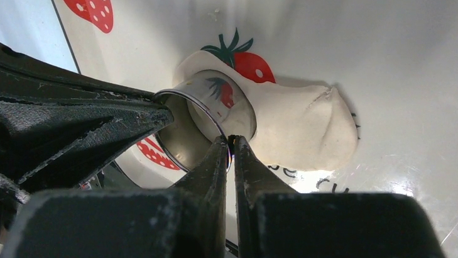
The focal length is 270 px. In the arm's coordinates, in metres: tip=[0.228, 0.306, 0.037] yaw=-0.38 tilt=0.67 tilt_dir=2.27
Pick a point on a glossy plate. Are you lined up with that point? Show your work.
Glossy plate: pixel (404, 53)
Going straight down, the gripper lands at: (246, 127)
Offset right in the picture ~ 0.065 m
Offset up in the picture ~ 0.059 m
Picture right, in the arm's axes = (cos(yaw), sin(yaw)) = (cos(-0.38), sin(-0.38)) = (0.929, -0.371)
Picture up, in the arm's axes = (-sin(yaw), cos(yaw)) = (0.371, 0.929)
Move = offset right * picture right + offset up * picture up = 0.065 * (0.929, -0.371) + 0.059 * (0.371, 0.929) = (0.082, 0.031) m
Target = tip + move = (0.228, 0.306) + (0.082, 0.031) = (0.310, 0.337) m
Distance to move = sqrt(0.082**2 + 0.031**2) = 0.088 m
Lined up (within 0.02 m)? 0.088 >= 0.02, so no
